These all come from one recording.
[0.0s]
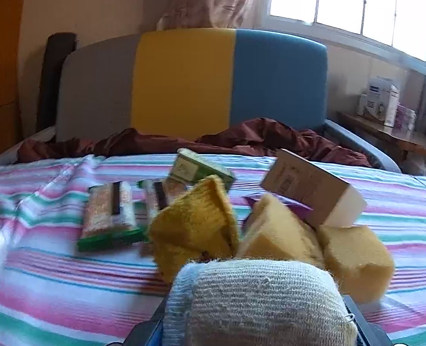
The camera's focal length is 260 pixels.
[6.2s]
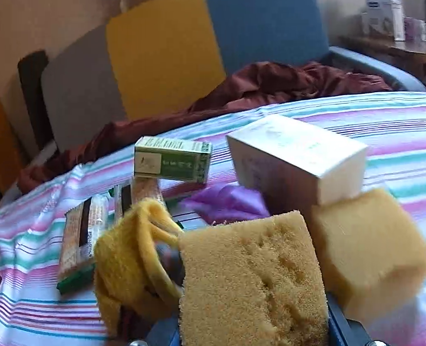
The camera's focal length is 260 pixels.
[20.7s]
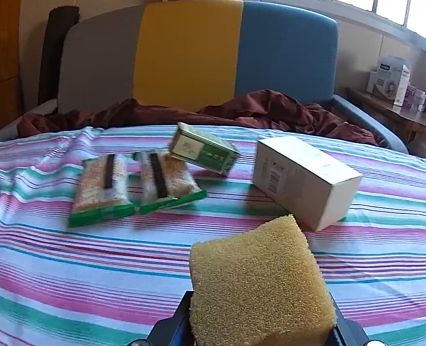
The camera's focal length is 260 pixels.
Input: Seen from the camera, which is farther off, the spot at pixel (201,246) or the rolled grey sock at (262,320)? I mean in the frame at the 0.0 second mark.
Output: spot at pixel (201,246)
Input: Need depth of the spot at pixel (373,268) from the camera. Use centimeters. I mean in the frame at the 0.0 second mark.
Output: 14.4
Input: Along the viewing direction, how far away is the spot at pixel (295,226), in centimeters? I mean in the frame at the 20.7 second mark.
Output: 11.7
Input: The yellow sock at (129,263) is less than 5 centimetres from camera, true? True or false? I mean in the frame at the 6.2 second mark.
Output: false
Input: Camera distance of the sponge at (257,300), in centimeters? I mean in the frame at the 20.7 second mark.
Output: 8.4
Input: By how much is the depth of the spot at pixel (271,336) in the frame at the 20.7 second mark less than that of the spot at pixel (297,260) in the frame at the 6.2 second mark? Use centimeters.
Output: 2.2
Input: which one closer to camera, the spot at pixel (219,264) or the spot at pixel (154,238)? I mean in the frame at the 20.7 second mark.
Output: spot at pixel (219,264)
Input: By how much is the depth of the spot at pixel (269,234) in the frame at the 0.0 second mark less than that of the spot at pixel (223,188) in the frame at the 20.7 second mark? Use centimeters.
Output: 12.4
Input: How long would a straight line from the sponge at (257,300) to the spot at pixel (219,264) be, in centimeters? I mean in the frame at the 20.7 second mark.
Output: 2.5
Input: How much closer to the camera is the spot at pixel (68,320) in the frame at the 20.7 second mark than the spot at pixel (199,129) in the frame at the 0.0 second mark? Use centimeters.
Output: 83.2
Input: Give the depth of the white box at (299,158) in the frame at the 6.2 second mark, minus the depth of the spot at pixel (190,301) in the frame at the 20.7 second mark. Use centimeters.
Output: 5.9
